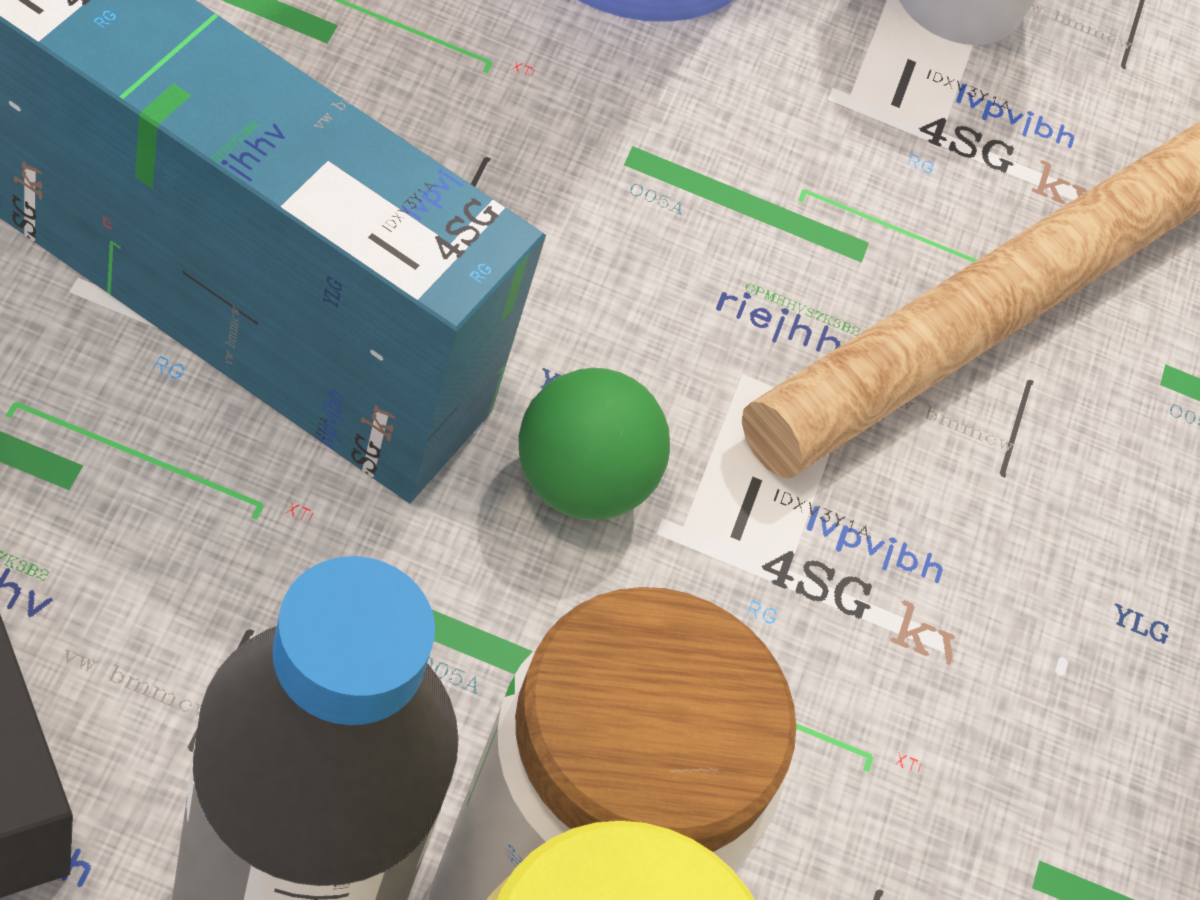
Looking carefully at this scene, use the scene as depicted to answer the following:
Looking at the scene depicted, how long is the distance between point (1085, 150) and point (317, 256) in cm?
30.0

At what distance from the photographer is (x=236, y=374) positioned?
66.5 cm

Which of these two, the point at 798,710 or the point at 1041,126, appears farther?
the point at 1041,126

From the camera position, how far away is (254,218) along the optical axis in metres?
0.605

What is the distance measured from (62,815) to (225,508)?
120 millimetres

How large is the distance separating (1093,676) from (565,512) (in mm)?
159

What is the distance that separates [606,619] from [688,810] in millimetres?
45

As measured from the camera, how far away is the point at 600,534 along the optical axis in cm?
66.7

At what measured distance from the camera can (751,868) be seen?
2.043ft

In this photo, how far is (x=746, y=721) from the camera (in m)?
0.496

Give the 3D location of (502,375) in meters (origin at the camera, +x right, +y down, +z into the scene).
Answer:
(-0.027, -0.021, 0.664)

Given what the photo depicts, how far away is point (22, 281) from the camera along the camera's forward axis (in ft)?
2.205

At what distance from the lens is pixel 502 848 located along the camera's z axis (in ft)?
1.689

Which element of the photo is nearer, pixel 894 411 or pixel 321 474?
pixel 321 474

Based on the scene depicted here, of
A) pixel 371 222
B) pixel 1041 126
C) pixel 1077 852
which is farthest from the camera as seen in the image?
pixel 1041 126

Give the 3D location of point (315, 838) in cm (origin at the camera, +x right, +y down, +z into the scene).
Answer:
(-5.7, 7.8, 47.7)

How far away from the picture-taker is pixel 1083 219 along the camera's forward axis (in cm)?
73.3

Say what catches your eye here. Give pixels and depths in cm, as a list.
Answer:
- jar (628,737): 48.9 cm
- ball (594,443): 63.6 cm
